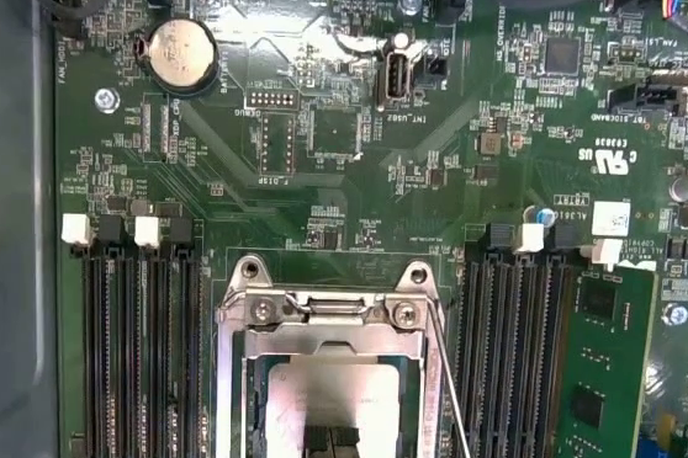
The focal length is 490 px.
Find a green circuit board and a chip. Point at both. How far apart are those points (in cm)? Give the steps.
Green circuit board: pixel (291, 170), depth ≈ 15.8 cm
Chip: pixel (562, 51), depth ≈ 15.9 cm
Difference in the image plane ≈ 9.8 cm
Depth difference = 15.9 − 15.8 = 0.1 cm
Total distance = √(difference in the image plane² + depth difference²) = √(9.8² + 0.1²) = 9.8 cm
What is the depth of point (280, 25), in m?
0.15
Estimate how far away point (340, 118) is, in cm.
15.8
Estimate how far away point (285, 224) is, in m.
0.16
